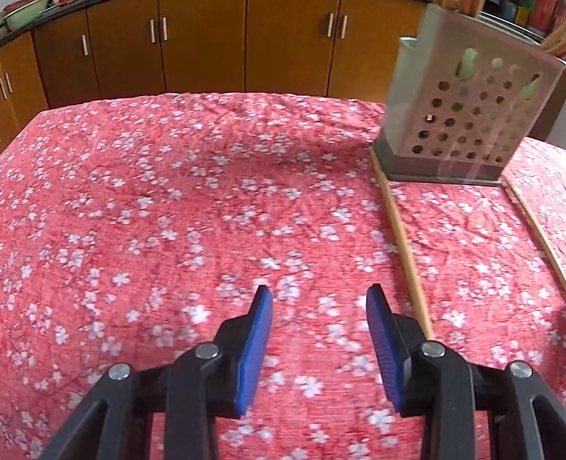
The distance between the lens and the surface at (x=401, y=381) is 7 cm.
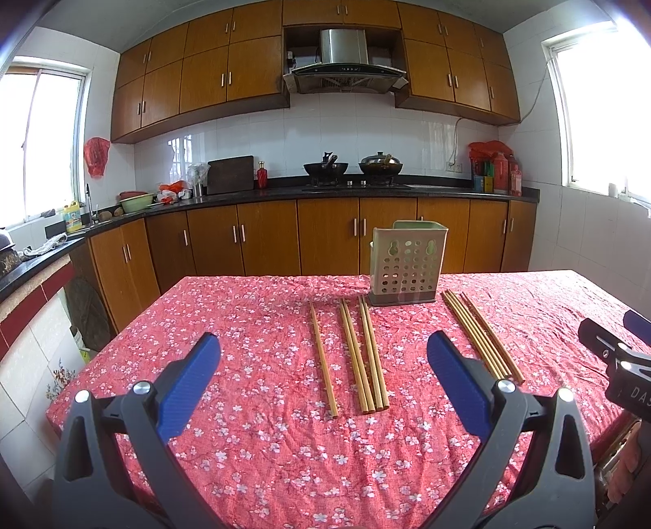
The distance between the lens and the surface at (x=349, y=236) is 153 cm.
